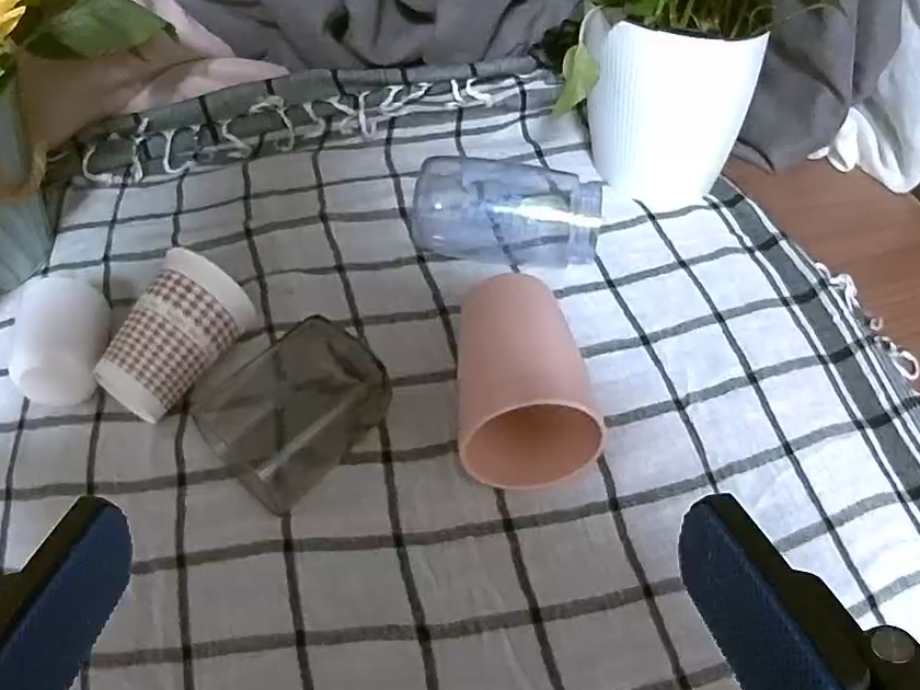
Give me the width of the tan cup at 531,348, please. (in centimetres) Just the number.
6.7
What's the end-to-end length of the tan cup at 531,348? (in centimetres) Just the number.
11.9
Which of the plain white cup at 62,313 and the tan cup at 531,348 is at the front, depth-wise?
tan cup
Depth reading at the houndstooth paper cup at 190,313? (in centimetres) Just the number.
38.8
